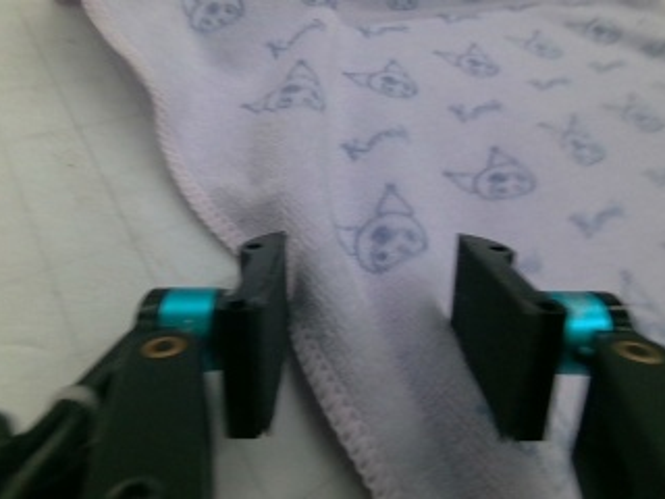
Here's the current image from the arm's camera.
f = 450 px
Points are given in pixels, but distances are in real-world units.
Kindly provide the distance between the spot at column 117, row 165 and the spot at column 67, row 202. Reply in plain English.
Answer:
The spot at column 67, row 202 lies at a distance from the spot at column 117, row 165 of about 0.018 m.
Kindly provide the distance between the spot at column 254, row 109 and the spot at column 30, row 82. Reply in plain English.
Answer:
The spot at column 30, row 82 lies at a distance from the spot at column 254, row 109 of about 0.072 m.
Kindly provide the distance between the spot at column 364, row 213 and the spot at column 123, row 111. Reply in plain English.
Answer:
The spot at column 123, row 111 lies at a distance from the spot at column 364, row 213 of about 0.084 m.
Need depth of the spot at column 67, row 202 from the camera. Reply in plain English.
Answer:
The spot at column 67, row 202 has a depth from the camera of 0.117 m.
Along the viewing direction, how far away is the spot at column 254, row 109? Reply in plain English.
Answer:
The camera sees the spot at column 254, row 109 at a depth of 0.150 m.
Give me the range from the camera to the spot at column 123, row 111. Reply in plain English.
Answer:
Measured from the camera, the spot at column 123, row 111 is 0.142 m away.
